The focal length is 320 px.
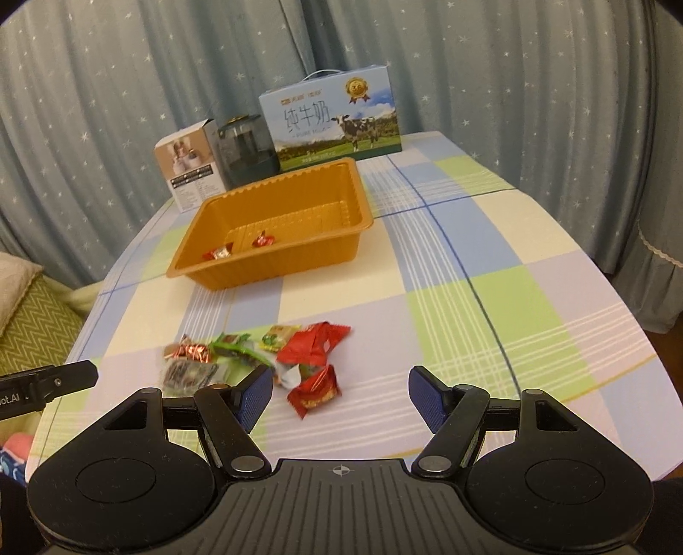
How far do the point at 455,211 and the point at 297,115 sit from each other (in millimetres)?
395

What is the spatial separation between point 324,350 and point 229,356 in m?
0.10

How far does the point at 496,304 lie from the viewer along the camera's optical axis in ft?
0.99

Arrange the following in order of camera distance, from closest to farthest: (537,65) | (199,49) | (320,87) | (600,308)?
(600,308), (320,87), (199,49), (537,65)

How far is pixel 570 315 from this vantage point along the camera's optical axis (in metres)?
0.26

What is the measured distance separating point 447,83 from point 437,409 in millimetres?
925

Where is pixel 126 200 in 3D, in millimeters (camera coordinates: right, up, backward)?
(-738, 325, -877)

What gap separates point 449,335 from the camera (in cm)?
29.1

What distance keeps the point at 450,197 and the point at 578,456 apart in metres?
0.48

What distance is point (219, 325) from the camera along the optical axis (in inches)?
14.72

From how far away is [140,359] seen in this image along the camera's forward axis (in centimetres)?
35.9

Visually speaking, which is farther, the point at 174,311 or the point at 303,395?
the point at 174,311

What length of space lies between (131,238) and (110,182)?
22.8 centimetres

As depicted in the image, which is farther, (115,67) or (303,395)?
(115,67)

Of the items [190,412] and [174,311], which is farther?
[174,311]

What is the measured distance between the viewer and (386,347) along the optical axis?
29.9 centimetres

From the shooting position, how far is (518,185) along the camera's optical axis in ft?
3.32

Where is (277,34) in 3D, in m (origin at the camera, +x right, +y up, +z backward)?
(-0.154, 0.627, -0.568)

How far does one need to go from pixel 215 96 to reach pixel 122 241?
2.104 ft

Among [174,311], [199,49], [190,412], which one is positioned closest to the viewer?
[190,412]

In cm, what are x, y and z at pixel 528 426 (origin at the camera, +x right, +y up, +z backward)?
(4.7, -3.3, -6.5)

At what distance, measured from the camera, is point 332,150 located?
649mm

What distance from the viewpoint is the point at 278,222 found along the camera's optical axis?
519 mm
